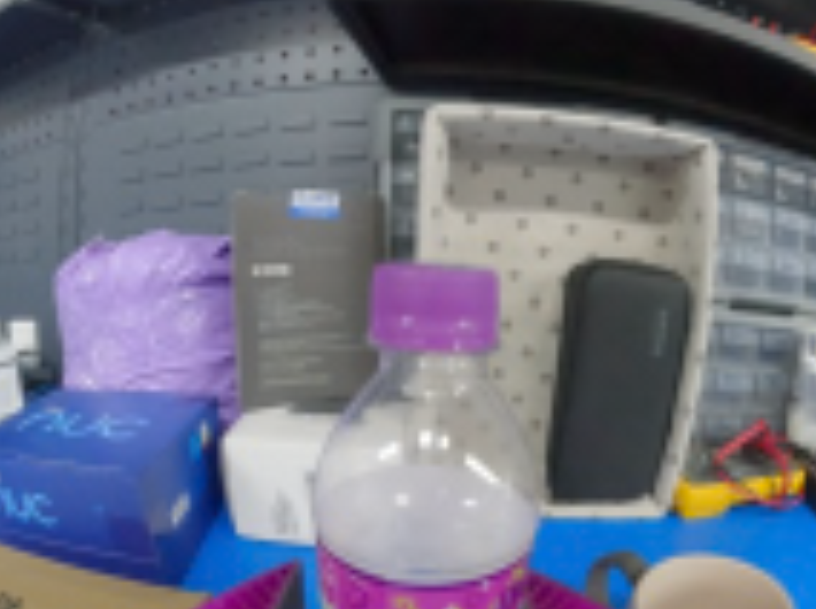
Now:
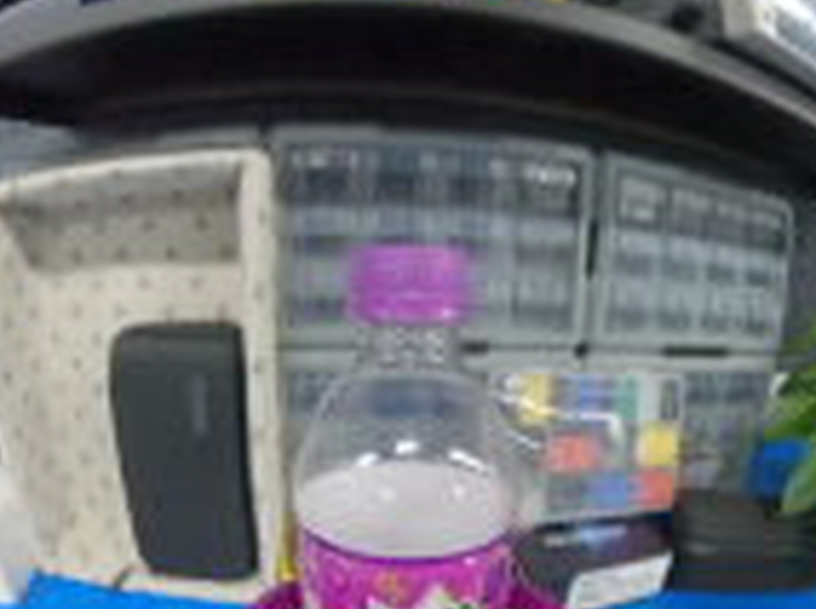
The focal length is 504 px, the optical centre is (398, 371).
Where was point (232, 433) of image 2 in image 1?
[679, 357]
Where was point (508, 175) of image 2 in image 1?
[804, 184]
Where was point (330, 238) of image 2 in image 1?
hidden
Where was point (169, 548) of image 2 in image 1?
[592, 467]
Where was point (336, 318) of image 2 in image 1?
hidden
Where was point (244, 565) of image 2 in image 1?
[645, 482]
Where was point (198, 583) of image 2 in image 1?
[597, 505]
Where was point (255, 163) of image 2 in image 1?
[709, 144]
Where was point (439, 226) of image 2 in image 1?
[769, 216]
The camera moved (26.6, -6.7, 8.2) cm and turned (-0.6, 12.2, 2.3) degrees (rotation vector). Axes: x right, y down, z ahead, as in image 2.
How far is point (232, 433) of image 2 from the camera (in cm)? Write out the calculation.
Match in image 1: (679, 357)
Lens distortion: too large to triangulate
Depth ~ 33.6 cm
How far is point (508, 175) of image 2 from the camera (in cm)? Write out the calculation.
Match in image 1: (804, 184)
Lens distortion: too large to triangulate
Depth ~ 39.6 cm
